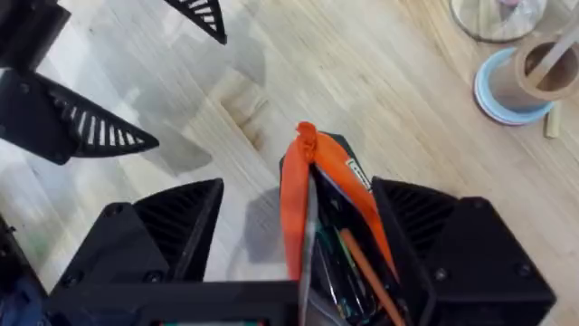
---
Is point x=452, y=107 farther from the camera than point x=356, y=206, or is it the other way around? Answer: Point x=452, y=107.
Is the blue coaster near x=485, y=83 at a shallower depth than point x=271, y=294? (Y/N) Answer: N.
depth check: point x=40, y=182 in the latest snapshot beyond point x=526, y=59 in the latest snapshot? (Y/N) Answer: Y.
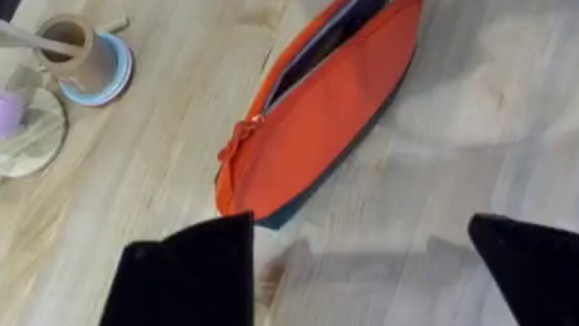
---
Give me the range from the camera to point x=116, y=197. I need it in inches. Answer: Approximately 17.9 inches.
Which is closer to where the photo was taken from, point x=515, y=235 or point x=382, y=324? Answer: Point x=515, y=235.
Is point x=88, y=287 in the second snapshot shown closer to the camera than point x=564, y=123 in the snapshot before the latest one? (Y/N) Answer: N.
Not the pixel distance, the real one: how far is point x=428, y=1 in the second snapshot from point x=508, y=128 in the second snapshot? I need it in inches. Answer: Approximately 5.4 inches.
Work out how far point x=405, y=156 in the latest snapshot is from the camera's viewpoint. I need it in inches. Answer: Approximately 16.5 inches.
